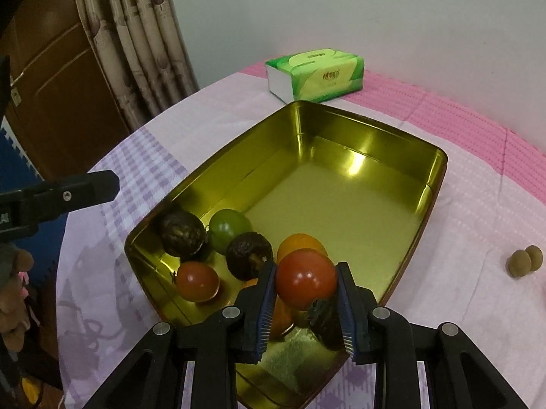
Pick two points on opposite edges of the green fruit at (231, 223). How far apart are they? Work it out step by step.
Physical size ≈ 3.5 cm
Opposite edges: (210, 242), (243, 213)
Size in the image = √((243 - 210)² + (242 - 213)²) = 44 px
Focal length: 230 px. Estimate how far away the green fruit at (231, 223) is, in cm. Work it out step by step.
Distance = focal length · physical size / size in the image = 230 · 3.5 / 44 = 18.3 cm
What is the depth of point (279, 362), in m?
0.134
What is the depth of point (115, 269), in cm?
18.7
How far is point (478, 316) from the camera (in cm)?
13.2
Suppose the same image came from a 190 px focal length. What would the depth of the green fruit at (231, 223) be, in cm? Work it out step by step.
Distance = focal length · physical size / size in the image = 190 · 3.5 / 44 = 15.1 cm
